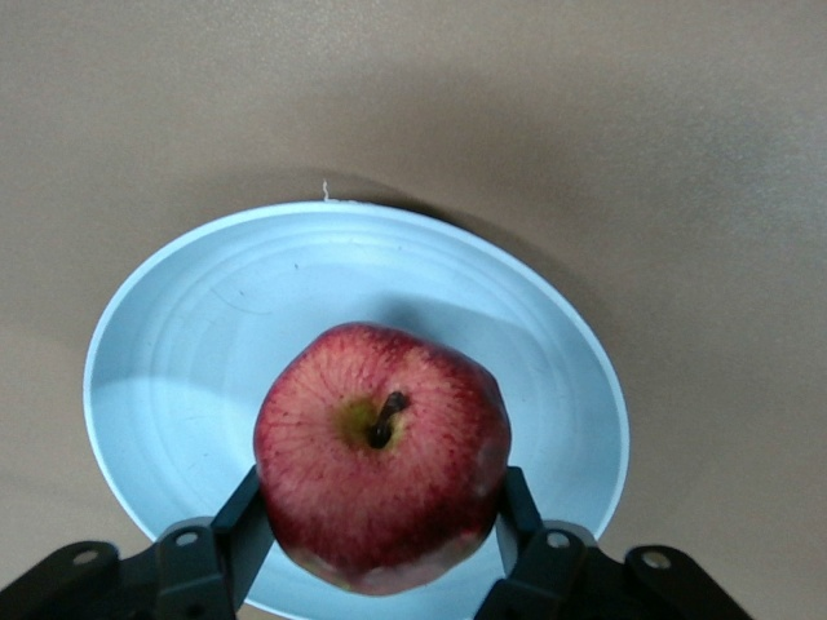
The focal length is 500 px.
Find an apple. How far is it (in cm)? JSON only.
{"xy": [383, 435], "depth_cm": 12.6}
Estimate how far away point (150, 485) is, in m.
0.202
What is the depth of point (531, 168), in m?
0.156
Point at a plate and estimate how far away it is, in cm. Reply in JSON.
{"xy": [194, 339], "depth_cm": 18.0}
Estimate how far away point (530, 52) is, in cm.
14.2
